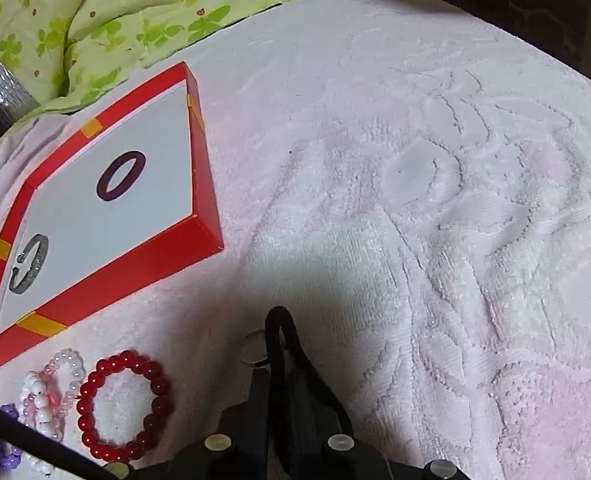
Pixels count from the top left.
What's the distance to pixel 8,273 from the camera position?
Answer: 10.0 inches.
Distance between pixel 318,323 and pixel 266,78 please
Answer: I'd say 9.7 inches.
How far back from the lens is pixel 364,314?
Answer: It's about 5.1 inches away.
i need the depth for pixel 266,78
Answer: It's 11.3 inches away.
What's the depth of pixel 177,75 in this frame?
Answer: Estimated at 12.7 inches.
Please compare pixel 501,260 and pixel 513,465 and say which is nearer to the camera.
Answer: Pixel 513,465 is closer.
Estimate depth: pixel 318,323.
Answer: About 5.3 inches.
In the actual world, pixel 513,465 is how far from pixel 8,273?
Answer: Straight line: 16.9 inches.
